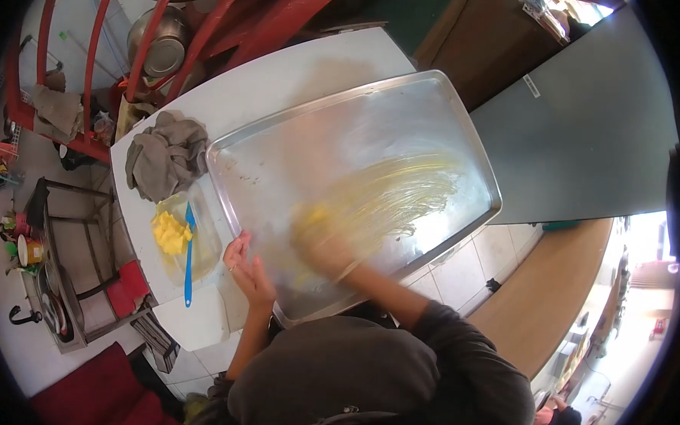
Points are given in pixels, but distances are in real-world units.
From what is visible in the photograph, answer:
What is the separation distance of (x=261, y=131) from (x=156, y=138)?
0.679ft

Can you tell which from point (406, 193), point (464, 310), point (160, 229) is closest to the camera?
point (160, 229)

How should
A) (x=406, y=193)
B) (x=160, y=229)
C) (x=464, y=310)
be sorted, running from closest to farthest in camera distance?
(x=160, y=229) → (x=406, y=193) → (x=464, y=310)

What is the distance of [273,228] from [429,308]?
0.316 meters

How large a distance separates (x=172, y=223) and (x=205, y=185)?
10.1cm

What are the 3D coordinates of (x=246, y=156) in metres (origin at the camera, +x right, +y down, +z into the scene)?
(-0.181, -0.108, 0.419)

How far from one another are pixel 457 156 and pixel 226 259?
1.775 feet

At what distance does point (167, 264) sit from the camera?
0.359m

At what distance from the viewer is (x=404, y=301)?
13.88 inches

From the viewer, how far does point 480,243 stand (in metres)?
1.414

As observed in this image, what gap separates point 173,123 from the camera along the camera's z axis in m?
0.335

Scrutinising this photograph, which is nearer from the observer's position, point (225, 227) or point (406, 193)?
point (225, 227)

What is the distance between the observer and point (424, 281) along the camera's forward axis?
133.5cm

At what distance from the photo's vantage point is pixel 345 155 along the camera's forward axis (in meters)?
0.456

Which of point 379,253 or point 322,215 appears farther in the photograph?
point 379,253

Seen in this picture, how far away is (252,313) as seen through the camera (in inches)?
13.57

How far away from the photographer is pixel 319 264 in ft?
1.316

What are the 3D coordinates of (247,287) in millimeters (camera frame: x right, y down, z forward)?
(-143, 118, 332)

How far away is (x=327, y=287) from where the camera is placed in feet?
1.431

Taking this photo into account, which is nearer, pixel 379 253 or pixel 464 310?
pixel 379 253

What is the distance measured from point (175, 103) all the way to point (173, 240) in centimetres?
31.3

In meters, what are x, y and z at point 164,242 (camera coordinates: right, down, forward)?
(-0.316, 0.057, 0.333)

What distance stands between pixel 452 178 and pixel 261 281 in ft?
1.517
